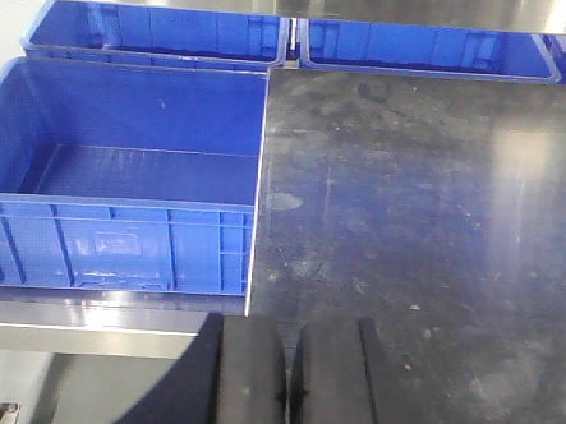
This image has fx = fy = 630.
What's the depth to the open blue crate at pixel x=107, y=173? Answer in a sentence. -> The camera's distance to the open blue crate at pixel x=107, y=173 comes out to 40.7 inches.
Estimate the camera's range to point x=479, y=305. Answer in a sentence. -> Point x=479, y=305 is at a depth of 13.8 inches.
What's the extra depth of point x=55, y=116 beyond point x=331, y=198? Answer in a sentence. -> The additional distance from the camera to point x=55, y=116, beyond point x=331, y=198, is 24.6 inches.
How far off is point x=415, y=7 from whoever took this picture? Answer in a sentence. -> Measured from the camera, point x=415, y=7 is 19.4 inches away.
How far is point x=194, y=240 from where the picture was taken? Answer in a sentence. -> The camera sees point x=194, y=240 at a depth of 31.1 inches.
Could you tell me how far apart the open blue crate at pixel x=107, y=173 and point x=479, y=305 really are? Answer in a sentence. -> The distance from the open blue crate at pixel x=107, y=173 to point x=479, y=305 is 31.4 inches.
